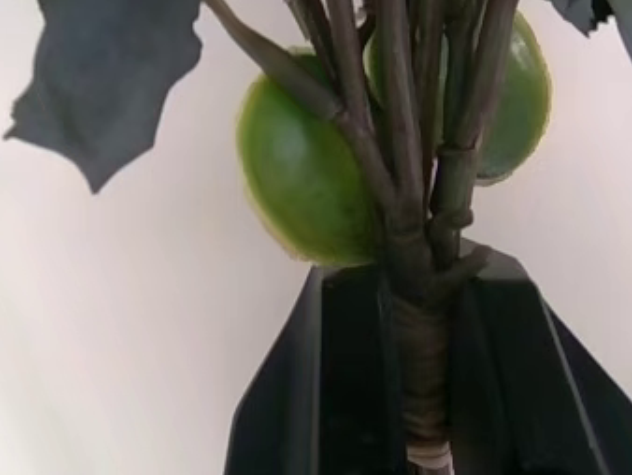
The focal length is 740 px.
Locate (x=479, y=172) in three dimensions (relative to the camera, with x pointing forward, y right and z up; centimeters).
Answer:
(9.2, 2.1, 0.8)

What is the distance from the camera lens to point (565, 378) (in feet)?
0.23

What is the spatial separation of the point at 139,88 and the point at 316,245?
3.0 cm

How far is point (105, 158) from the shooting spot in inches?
3.63

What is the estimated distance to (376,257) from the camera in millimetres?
94

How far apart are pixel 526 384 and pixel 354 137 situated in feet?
0.11

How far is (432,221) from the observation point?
0.295 feet

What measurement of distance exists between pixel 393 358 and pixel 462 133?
0.03 metres

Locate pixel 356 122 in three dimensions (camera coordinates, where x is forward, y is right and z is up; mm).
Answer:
(85, 5, 13)

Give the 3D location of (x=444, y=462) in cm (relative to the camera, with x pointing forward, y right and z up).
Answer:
(9.1, 1.6, -2.8)

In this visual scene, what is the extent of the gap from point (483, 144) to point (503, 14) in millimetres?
16

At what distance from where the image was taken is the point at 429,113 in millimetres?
86

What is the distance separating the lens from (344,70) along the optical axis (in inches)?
3.27

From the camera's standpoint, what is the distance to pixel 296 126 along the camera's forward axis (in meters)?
0.09

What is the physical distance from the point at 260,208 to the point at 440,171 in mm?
25

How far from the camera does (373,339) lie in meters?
0.08

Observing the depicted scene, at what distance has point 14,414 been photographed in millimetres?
189

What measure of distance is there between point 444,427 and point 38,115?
2.45 inches
